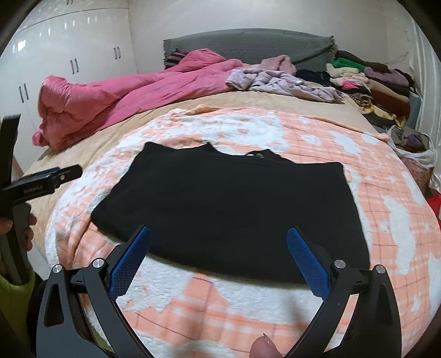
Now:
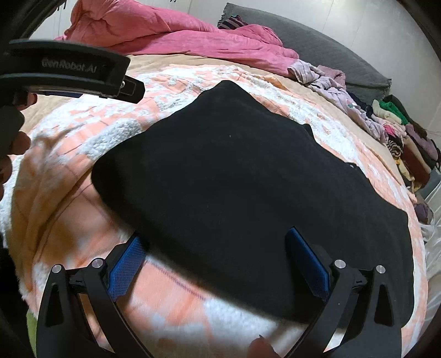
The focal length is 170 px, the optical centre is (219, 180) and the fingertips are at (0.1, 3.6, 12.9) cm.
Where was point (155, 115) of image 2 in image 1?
[114, 182]
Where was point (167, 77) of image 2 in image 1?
[119, 152]
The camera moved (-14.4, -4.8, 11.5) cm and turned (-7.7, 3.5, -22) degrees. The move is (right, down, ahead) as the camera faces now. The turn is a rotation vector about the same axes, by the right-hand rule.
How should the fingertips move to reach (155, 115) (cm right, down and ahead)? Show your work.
In image 1: (114, 182)
Lens distortion: too large to triangulate
Depth by eye ~ 18.4 cm
Right of the camera ~ -7.7 cm
Down from the camera ~ -7.9 cm
Offset = (right, down, depth) - fingertips = (-7.7, -7.9, 18.4) - (0.1, 3.6, 12.9) = (-7.8, -11.5, 5.5) cm
If I closed now, would that point be between the fingertips? no
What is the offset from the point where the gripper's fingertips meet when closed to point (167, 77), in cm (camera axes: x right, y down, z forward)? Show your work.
In image 1: (119, 152)
Lens distortion: too large to triangulate
Depth by eye ~ 24.9 cm
Right of the camera ~ -9.2 cm
Down from the camera ~ -18.2 cm
Offset = (right, down, depth) - fingertips = (-9.2, -18.2, 24.9) - (0.1, 3.6, 12.9) = (-9.3, -21.8, 12.0) cm
If I closed now, would that point be between the fingertips? no
